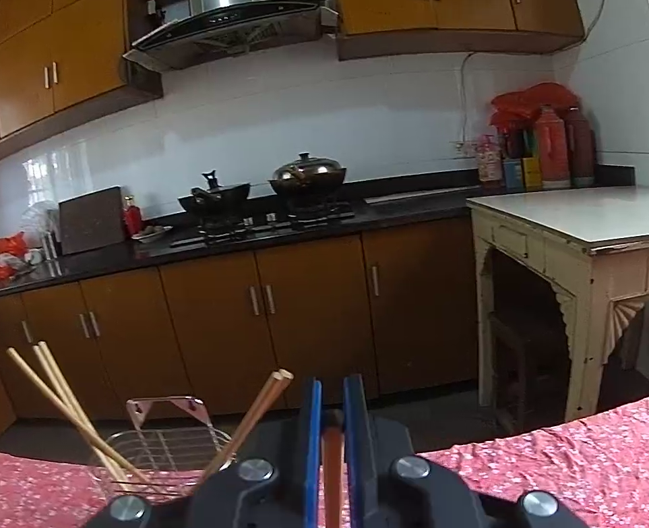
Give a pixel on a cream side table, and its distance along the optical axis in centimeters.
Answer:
[624, 246], 57.5 centimeters

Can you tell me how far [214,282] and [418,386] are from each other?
85.7 cm

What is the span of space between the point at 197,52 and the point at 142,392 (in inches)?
57.45

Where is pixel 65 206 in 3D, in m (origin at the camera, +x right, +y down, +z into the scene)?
(-1.347, -0.319, 1.845)

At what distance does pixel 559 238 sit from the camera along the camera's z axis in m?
0.693

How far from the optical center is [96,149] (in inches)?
72.54

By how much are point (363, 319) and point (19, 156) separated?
2.100 metres

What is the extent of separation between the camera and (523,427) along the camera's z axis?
1069mm

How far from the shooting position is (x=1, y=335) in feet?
4.868

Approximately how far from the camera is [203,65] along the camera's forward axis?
175.1cm

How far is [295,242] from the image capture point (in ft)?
4.530

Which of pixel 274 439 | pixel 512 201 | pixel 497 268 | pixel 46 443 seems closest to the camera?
pixel 274 439

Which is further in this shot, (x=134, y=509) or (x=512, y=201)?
(x=512, y=201)

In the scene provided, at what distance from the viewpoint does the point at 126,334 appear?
1463 millimetres

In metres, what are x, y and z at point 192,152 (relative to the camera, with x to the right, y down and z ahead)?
(-0.623, -0.530, 1.846)

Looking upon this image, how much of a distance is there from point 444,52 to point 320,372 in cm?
153.7

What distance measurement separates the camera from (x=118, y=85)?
1.436 m

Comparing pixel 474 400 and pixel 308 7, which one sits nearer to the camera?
pixel 308 7
